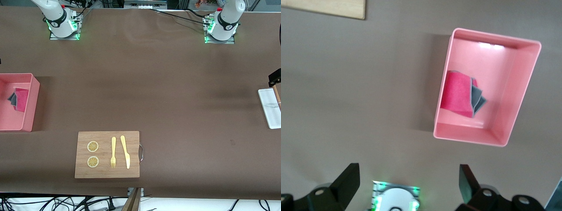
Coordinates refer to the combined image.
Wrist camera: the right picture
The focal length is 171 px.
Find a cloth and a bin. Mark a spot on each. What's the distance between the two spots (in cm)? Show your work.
Cloth: at (456, 93), depth ≈ 56.4 cm
Bin: at (500, 48), depth ≈ 54.7 cm
Offset in the image plane ≈ 20.0 cm
Depth offset = 56.4 − 54.7 = 1.7 cm
Straight-line distance = √(offset in the image plane² + depth offset²) = √(20.0² + 1.7²) = 20.1 cm
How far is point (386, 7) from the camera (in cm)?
50.6
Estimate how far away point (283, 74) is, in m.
0.57
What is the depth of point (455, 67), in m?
0.57
